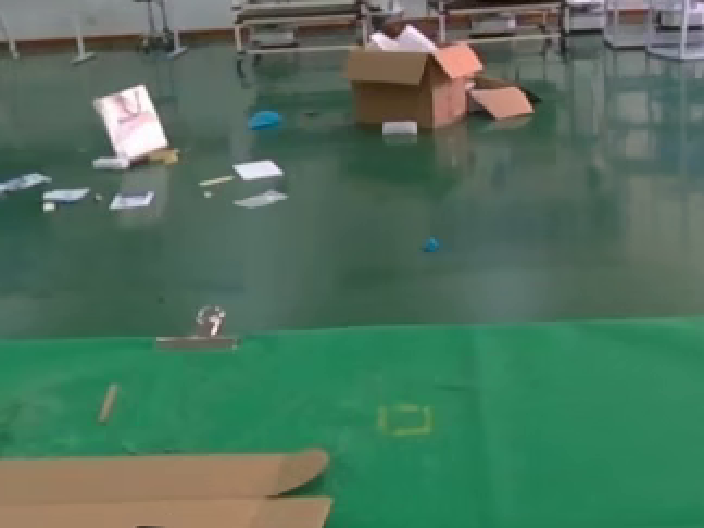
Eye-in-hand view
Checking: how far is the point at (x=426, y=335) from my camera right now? 0.76 metres
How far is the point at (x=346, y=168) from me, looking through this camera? 4.04 metres
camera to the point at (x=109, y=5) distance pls 6.63 metres
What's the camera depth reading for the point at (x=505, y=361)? 0.71 metres
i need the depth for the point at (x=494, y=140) 4.34 metres
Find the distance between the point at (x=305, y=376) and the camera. 0.71 metres
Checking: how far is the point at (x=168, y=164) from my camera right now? 4.23 metres
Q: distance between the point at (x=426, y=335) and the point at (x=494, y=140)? 3.71 metres
